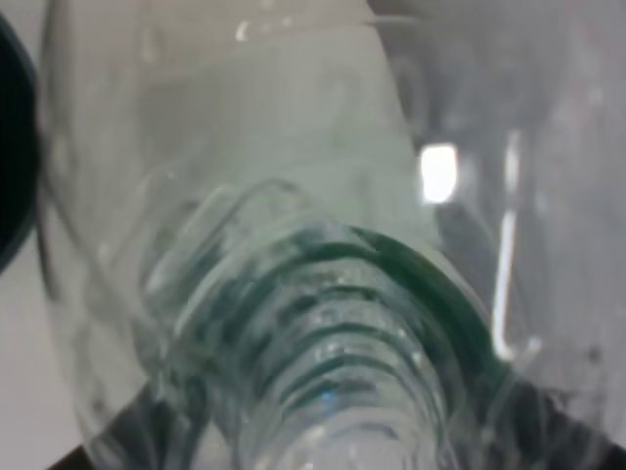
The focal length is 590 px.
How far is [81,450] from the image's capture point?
0.094m

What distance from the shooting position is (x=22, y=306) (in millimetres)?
195

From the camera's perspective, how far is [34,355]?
0.196m

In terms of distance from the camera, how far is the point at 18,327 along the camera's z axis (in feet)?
0.636

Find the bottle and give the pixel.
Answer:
(294, 293)
